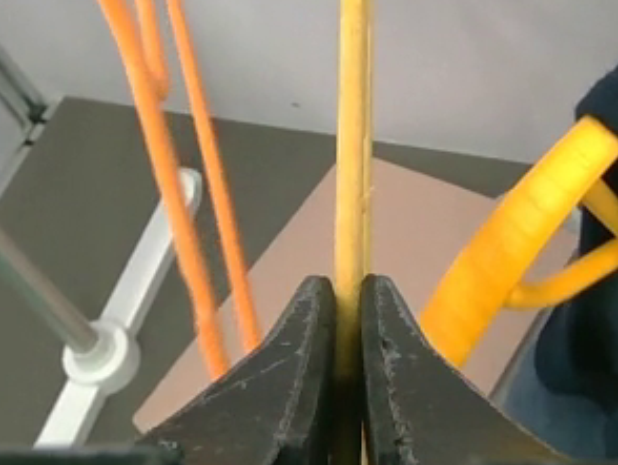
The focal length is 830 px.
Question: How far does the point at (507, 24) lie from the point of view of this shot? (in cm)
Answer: 58.5 cm

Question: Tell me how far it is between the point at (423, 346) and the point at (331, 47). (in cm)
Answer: 59.7 cm

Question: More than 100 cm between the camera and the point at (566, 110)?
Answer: no

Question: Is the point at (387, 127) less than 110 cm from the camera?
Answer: yes

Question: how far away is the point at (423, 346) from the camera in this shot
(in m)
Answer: 0.107 m

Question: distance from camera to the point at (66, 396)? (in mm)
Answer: 685 mm

